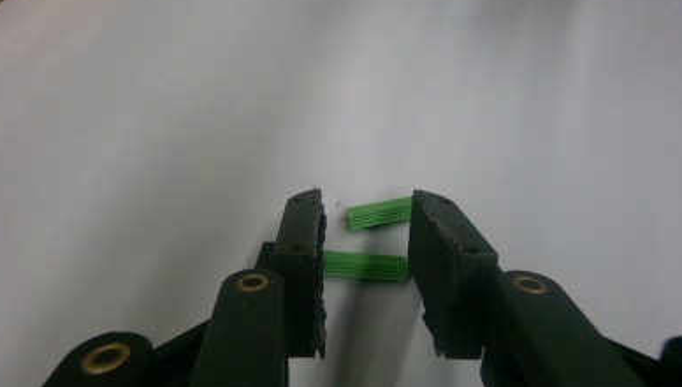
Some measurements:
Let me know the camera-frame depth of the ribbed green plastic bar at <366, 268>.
110 mm.
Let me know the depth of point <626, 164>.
136 mm.
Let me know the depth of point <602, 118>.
145 mm.
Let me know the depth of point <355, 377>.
100 mm.
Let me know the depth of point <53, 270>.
107 mm.
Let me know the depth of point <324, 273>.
109 mm.
